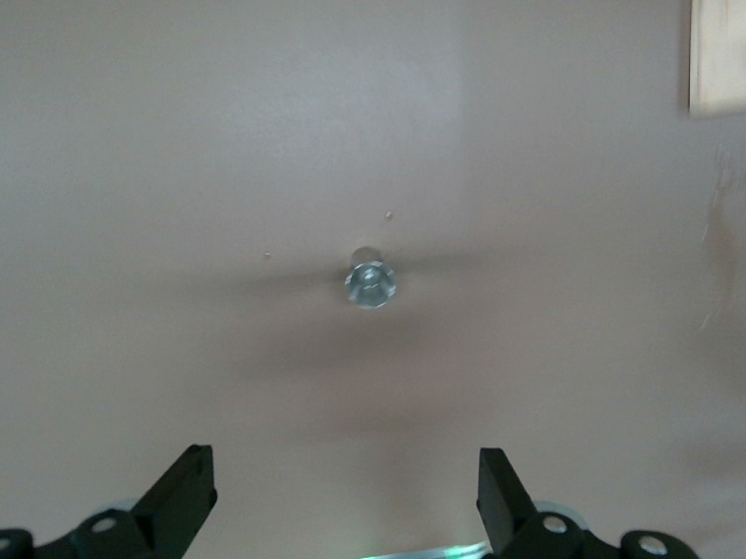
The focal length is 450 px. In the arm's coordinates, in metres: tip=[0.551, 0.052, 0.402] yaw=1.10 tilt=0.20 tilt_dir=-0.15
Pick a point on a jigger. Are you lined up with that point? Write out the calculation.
Jigger: pixel (371, 280)
Going straight down, the gripper lands at: (346, 245)
Gap right in the picture ≈ 0.028 m
Gap up in the picture ≈ -0.043 m
Picture right, in the arm's axes = (cos(yaw), sin(yaw)) = (cos(1.10), sin(1.10)) = (0.454, 0.891)
Picture up, in the arm's axes = (-sin(yaw), cos(yaw)) = (-0.891, 0.454)
Move = gap right × picture right + gap up × picture up = 0.028 × (0.454, 0.891) + (-0.043) × (-0.891, 0.454) = (0.051, 0.005) m
New position = tip + move = (0.551, 0.052) + (0.051, 0.005) = (0.602, 0.057) m
Length of the move = √(0.051² + 0.005²) = 0.051 m
Lined up (within 0.02 m)? 0.051 ≥ 0.02, so no
